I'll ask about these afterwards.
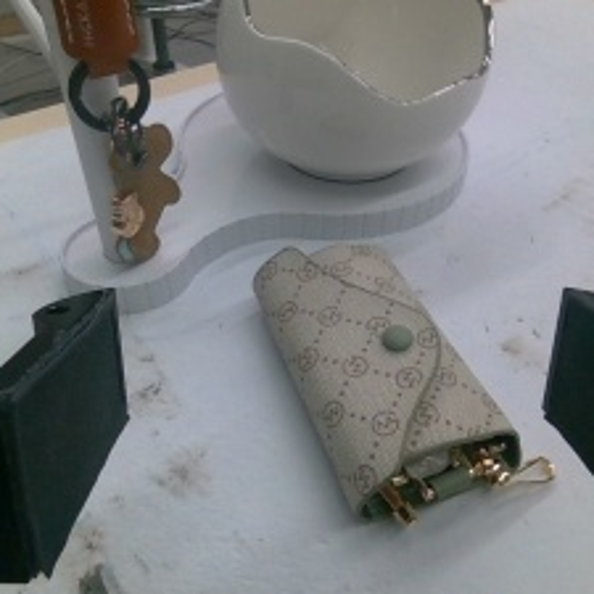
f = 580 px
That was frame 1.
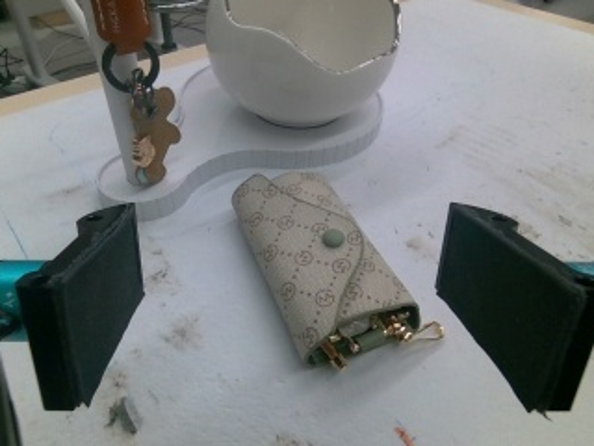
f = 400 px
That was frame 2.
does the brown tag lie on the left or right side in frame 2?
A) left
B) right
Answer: A
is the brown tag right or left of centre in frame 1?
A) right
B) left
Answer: B
